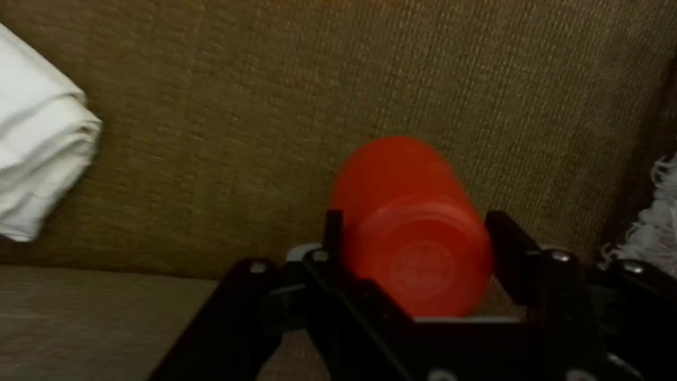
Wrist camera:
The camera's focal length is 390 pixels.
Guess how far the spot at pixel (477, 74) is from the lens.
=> 26.2 cm
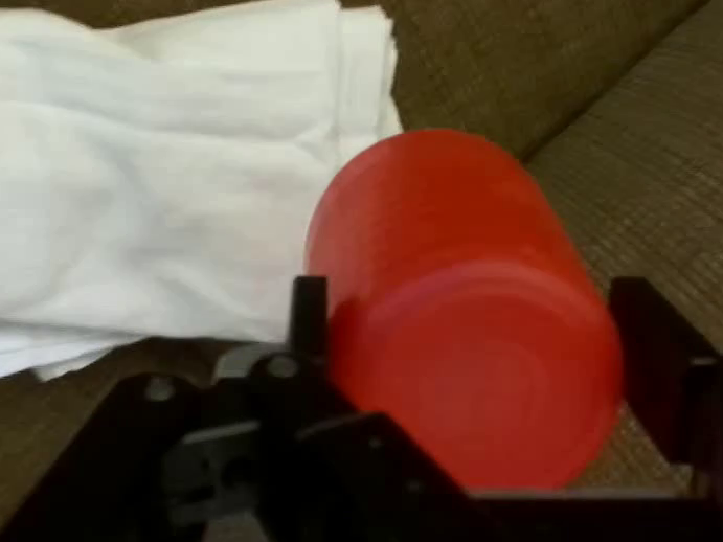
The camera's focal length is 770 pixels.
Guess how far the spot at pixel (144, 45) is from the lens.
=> 24.9 cm
